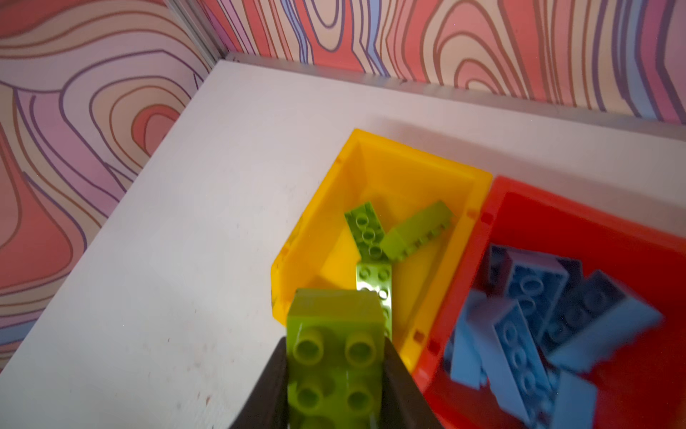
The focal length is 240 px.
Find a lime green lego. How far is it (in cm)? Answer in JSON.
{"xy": [334, 320], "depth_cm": 7.3}
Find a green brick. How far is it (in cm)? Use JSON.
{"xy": [360, 218], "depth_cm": 25.0}
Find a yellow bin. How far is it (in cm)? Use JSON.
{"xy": [379, 172], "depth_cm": 24.6}
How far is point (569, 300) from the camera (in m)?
0.18
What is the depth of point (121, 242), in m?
0.36
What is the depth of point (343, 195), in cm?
23.7
